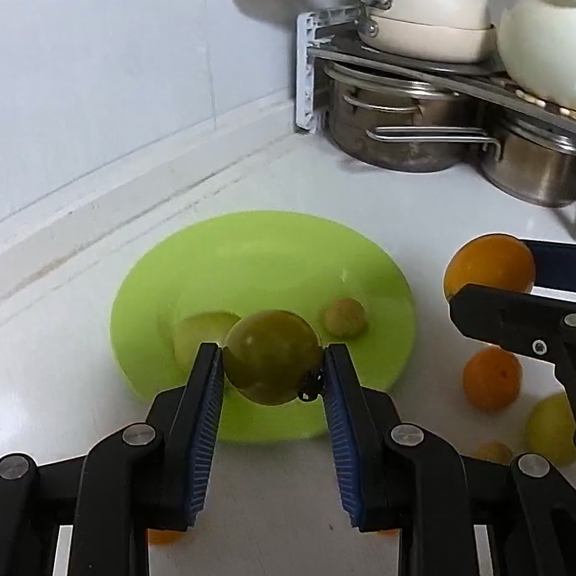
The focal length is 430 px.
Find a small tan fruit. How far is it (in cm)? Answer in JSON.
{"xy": [344, 318], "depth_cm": 28.1}
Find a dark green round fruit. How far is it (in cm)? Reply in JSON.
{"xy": [273, 355], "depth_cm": 11.0}
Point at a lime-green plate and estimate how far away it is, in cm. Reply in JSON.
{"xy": [277, 254], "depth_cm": 36.2}
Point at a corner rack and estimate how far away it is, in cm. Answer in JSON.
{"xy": [456, 68], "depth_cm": 39.4}
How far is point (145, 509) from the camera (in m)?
0.064
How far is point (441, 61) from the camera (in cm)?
41.1
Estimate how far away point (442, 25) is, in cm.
38.4
